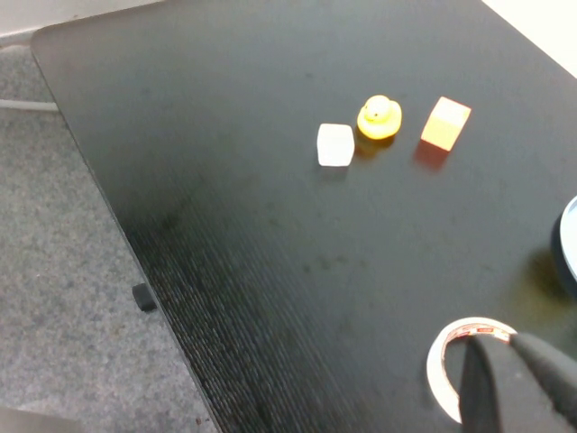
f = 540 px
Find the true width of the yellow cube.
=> Maybe 3.6 centimeters.
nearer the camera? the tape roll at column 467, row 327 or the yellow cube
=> The tape roll sits closer.
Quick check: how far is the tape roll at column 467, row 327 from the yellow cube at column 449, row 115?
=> Roughly 23.8 centimeters in a straight line.
